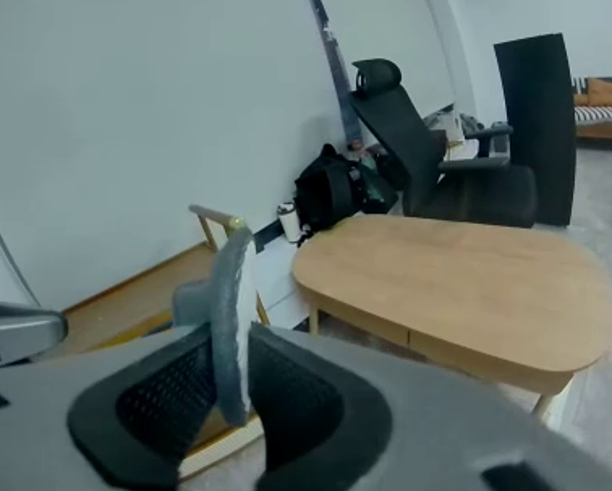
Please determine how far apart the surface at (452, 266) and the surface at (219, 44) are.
118.2cm.
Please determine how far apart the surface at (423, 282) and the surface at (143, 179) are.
97.2cm.
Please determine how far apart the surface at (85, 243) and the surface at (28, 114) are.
50.3cm.
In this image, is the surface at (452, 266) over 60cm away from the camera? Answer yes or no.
Yes.
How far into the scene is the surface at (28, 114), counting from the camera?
36.9cm.
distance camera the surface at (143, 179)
71.2cm.
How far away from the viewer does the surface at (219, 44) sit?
76.1cm.
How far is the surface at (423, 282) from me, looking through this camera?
70.9cm.
